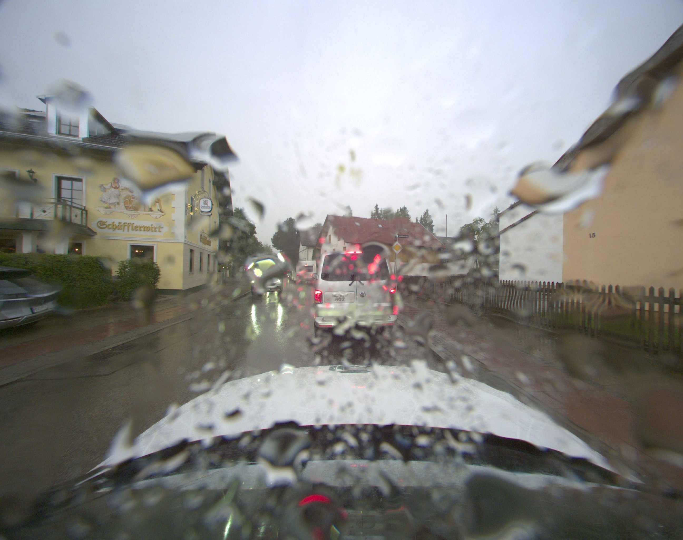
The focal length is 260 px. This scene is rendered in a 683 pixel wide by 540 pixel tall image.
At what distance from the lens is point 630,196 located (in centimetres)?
648

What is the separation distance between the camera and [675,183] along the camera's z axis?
5762mm

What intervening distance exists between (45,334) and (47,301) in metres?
0.79

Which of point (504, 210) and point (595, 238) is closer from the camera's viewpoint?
point (595, 238)

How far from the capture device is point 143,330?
22.4ft

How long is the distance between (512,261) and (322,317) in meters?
19.7

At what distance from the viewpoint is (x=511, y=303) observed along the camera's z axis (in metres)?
6.44

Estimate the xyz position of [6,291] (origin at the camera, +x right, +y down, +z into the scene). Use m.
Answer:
(-7.27, 0.48, 5.47)

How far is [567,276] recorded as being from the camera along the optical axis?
25.7 ft

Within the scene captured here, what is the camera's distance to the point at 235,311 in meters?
9.77

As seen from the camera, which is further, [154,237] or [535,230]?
[535,230]

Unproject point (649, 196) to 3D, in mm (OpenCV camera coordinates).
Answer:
(7315, -1717, 6160)

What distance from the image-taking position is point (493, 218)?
24619 millimetres

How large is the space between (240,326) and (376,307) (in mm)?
4094

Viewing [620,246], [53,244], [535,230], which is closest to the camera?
[620,246]

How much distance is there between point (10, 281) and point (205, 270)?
13.4m

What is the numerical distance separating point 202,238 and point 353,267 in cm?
1575

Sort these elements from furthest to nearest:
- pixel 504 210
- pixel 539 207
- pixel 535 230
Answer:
pixel 504 210 > pixel 539 207 > pixel 535 230

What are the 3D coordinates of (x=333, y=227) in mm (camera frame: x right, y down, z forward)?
(-1904, -6079, 38244)

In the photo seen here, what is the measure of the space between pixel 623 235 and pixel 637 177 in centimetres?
143

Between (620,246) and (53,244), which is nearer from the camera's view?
(620,246)

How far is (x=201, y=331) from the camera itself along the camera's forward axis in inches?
261

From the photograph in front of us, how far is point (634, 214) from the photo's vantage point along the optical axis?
6.42 meters
